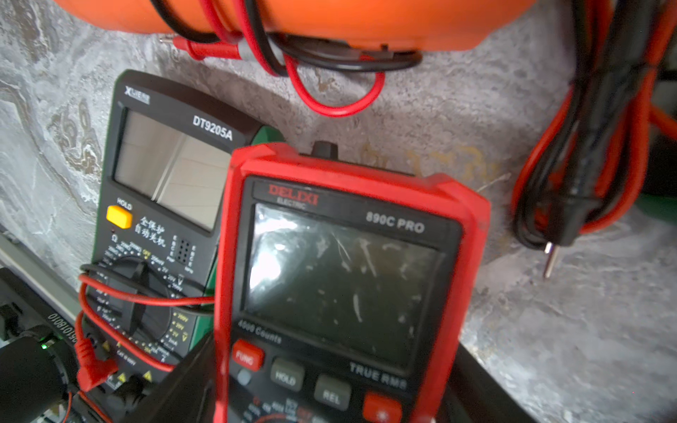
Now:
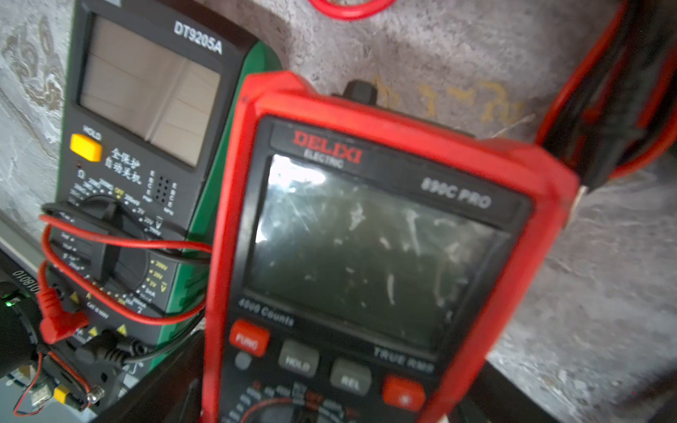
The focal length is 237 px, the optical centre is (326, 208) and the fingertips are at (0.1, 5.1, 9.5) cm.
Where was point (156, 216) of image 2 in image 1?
[178, 274]
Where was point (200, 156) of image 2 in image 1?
[215, 222]
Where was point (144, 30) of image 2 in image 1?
[168, 121]
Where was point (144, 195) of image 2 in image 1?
[168, 256]
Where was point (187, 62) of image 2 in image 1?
[204, 145]
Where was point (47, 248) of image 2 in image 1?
[83, 301]
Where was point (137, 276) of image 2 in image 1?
[161, 327]
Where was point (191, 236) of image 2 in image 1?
[209, 291]
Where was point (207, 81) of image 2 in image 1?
[220, 163]
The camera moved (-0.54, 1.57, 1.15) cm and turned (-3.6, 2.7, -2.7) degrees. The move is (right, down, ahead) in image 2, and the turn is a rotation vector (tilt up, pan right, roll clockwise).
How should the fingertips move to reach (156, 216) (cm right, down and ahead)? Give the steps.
Match in image 1: (178, 274)
Lens distortion: small, but non-square pixels can throw off triangulation
Depth ≈ 9.6 cm
Right of the camera = (x − centre x) × depth / focal length = (156 − 326) × 9.6 / 237 = -6.9 cm
Down from the camera = (y − centre y) × depth / focal length = (216 − 208) × 9.6 / 237 = 0.3 cm
From the fingertips = (right, down, depth) − fingertips = (-6.9, 0.3, 9.6) − (0.1, 5.1, 9.5) = (-7.0, -4.8, 0.1) cm
Would closing now pinch that exact spot? no
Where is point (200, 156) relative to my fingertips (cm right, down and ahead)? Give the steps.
Match in image 1: (215, 222)
Lens distortion: small, but non-square pixels can throw off triangulation
Depth ≈ 8.8 cm
Right of the camera = (x − centre x) × depth / focal length = (200 − 326) × 8.8 / 237 = -4.7 cm
Down from the camera = (y − centre y) × depth / focal length = (156 − 208) × 8.8 / 237 = -1.9 cm
From the fingertips = (right, down, depth) − fingertips = (-4.7, -1.9, 8.8) − (0.1, 5.1, 9.5) = (-4.8, -7.0, -0.7) cm
Would closing now pinch that exact spot? no
